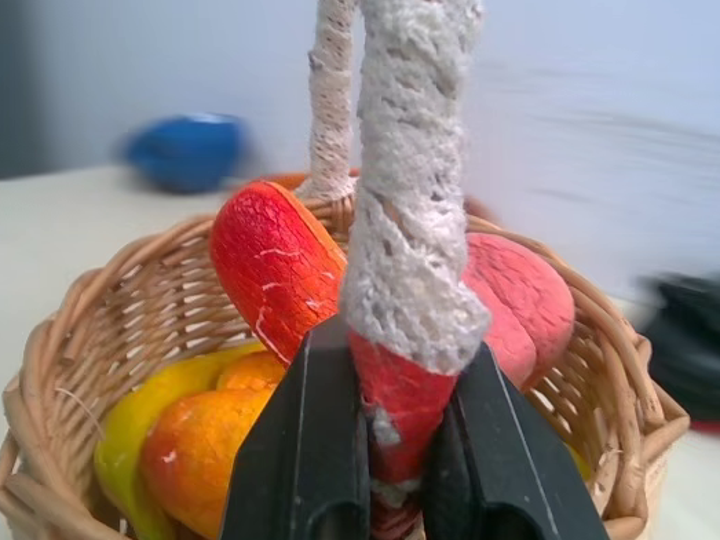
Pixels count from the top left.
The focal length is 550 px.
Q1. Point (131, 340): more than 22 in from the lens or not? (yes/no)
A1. no

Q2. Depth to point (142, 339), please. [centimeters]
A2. Estimated at 23.2 cm.

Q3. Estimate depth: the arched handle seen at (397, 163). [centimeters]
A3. Its depth is about 6.3 cm.

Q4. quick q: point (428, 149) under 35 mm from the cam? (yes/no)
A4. no

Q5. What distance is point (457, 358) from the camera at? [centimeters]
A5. Maybe 6.3 cm.

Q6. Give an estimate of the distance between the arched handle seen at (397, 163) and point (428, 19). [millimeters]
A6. They're about 16 mm apart.

